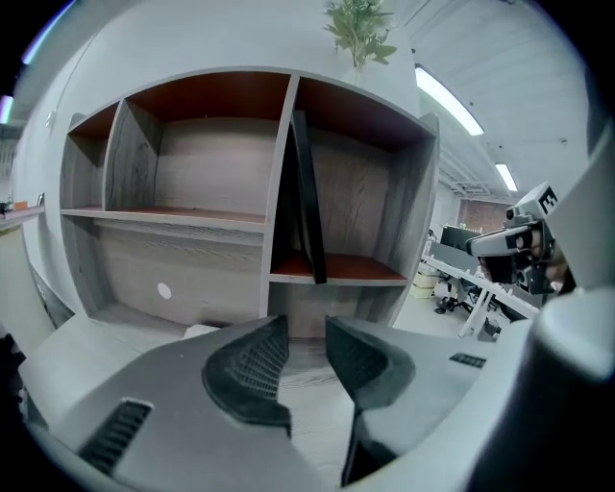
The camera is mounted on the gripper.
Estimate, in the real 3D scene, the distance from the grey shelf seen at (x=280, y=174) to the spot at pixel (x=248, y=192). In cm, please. Estimated: 15.2 cm.
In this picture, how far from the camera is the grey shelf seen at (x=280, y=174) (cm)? The camera is 16.1 cm from the grey shelf seen at (x=280, y=174).
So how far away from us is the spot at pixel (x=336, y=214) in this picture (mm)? Around 315 mm.
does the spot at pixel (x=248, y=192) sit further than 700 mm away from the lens no
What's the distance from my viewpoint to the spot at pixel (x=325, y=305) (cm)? Its depth is about 38.0 cm.
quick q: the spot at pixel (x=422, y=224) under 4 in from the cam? no
